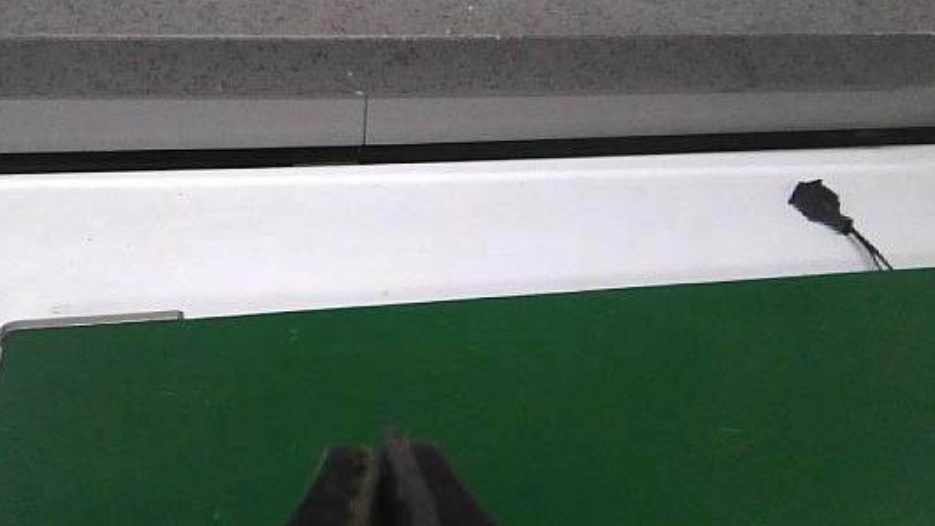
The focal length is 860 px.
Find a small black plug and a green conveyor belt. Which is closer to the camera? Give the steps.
Small black plug: pixel (814, 197), depth ≈ 55.8 cm
Green conveyor belt: pixel (684, 438), depth ≈ 35.6 cm
Comparison: 35.6 < 55.8
Closer to the camera: green conveyor belt
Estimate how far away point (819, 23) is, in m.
0.54
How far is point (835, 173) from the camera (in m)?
0.59
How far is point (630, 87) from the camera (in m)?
0.55
